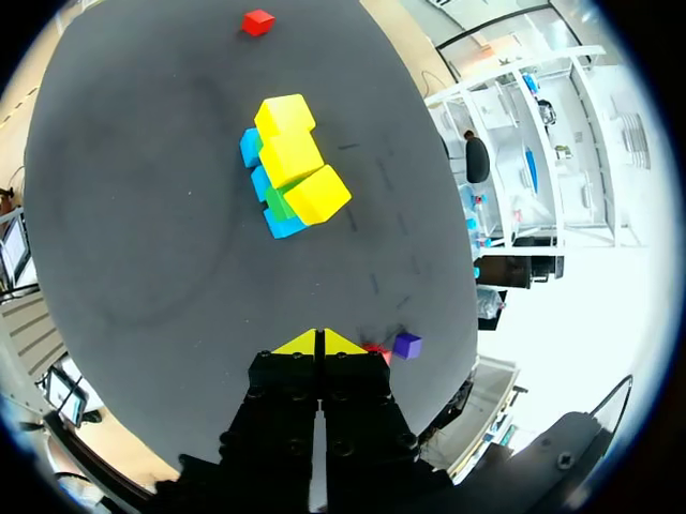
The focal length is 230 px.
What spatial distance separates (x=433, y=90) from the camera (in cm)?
174.0

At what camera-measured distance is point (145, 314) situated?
0.507 feet

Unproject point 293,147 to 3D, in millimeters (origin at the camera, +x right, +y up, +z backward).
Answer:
(-23, 67, -137)

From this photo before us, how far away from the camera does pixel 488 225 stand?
1.338m

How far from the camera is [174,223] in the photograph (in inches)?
6.76

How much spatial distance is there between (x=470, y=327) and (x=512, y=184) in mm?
1117

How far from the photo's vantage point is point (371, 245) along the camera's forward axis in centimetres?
28.5

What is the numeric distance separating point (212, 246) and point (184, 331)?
8.8 centimetres

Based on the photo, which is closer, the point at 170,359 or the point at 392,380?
the point at 170,359

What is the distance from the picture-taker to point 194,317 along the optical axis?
0.180m

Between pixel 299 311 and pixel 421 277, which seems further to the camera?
pixel 421 277

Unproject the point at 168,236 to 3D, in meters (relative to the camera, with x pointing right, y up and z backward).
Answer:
(-0.144, 0.012, -0.170)

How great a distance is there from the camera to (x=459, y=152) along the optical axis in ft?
4.106

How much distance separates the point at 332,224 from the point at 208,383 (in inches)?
8.91

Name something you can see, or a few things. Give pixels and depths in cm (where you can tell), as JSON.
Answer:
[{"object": "purple cube", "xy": [407, 346], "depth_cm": 29.0}, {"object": "red cube", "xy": [374, 347]}]

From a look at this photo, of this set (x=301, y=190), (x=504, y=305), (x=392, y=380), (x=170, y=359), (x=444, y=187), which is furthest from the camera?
(x=504, y=305)

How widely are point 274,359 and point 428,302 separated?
34.5 centimetres

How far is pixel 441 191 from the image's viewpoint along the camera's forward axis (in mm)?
375
